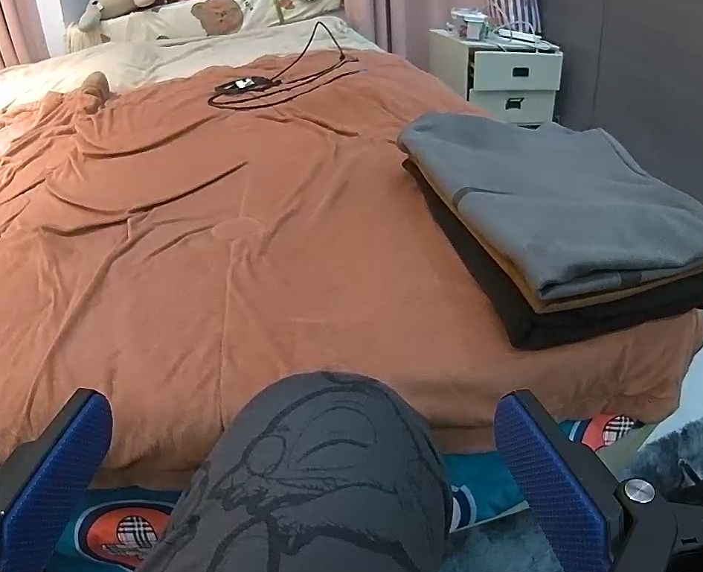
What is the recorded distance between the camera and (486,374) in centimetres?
31.9

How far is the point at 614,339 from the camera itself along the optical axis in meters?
0.34

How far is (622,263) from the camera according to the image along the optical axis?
29.6 centimetres

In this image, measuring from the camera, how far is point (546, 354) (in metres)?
0.33
